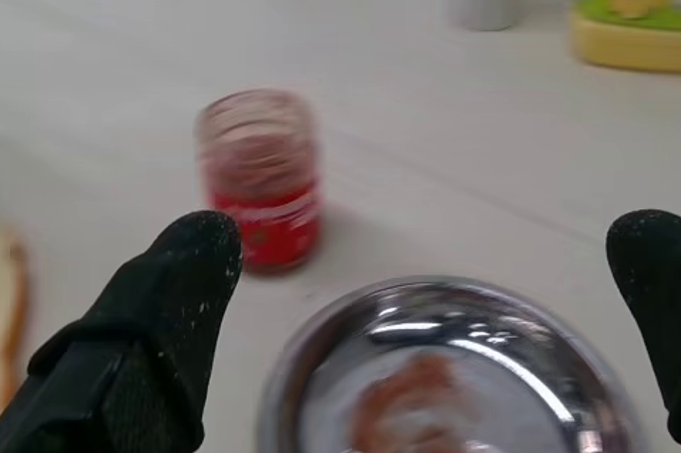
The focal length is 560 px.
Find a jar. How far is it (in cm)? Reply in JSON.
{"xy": [247, 177], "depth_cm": 26.1}
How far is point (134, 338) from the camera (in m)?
0.07
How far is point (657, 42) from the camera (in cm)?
47.3
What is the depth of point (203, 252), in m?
0.09
